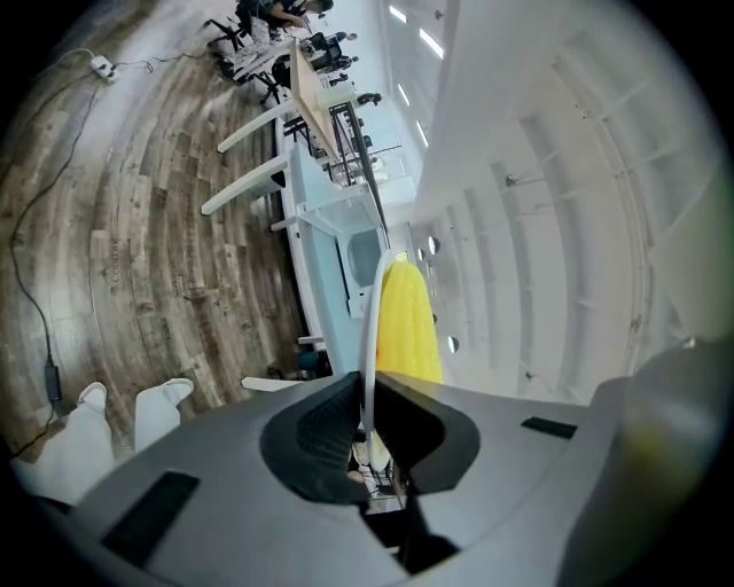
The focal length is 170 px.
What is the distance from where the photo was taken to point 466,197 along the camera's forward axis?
14.393 feet

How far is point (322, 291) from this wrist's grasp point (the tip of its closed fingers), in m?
0.578

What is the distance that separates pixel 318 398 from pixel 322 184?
3.215 ft

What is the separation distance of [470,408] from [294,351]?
5.504ft

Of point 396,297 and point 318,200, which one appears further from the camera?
point 318,200

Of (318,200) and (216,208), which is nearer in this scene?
(318,200)

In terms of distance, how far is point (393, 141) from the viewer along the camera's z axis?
3641 mm

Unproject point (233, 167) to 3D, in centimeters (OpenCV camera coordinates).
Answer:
(-107.8, -99.8, 101.4)

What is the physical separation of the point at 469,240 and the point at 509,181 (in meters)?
3.265

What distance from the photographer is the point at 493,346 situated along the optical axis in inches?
174.34

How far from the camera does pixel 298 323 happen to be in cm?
165.9

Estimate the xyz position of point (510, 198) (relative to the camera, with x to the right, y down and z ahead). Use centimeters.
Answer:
(304.9, -196.2, 279.1)

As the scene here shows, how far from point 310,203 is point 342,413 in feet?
1.841

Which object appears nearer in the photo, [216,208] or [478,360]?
[216,208]

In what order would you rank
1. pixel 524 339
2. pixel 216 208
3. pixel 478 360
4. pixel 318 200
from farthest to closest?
pixel 478 360, pixel 524 339, pixel 216 208, pixel 318 200

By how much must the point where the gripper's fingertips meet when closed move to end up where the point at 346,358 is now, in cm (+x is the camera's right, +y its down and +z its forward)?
(-9.6, 24.3, 62.1)

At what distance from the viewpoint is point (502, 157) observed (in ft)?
8.131

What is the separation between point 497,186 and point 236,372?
5260 millimetres

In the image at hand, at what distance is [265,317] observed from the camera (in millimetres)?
1238

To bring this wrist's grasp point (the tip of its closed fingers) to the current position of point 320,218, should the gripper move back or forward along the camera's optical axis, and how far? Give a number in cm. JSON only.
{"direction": "forward", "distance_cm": 46.7}

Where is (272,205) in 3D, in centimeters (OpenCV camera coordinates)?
(-94.3, -85.4, 150.4)

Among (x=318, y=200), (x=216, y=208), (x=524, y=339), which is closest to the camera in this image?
(x=318, y=200)

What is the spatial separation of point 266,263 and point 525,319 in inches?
190.02

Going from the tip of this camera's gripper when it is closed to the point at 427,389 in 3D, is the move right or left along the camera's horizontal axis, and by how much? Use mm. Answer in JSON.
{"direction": "right", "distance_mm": 22}

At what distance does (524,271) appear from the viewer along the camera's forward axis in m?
2.940

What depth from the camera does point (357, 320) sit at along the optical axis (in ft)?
3.179

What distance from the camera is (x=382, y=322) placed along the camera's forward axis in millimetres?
113
